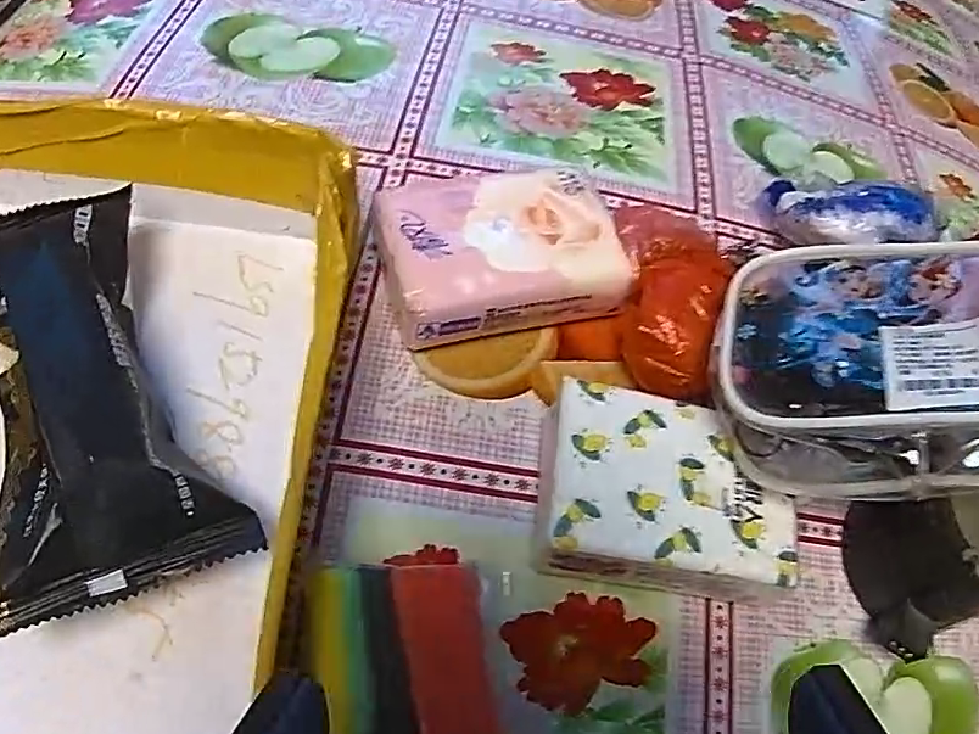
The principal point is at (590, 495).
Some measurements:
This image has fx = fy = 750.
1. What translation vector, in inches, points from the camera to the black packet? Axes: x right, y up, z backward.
(-4.5, 0.5, -6.3)
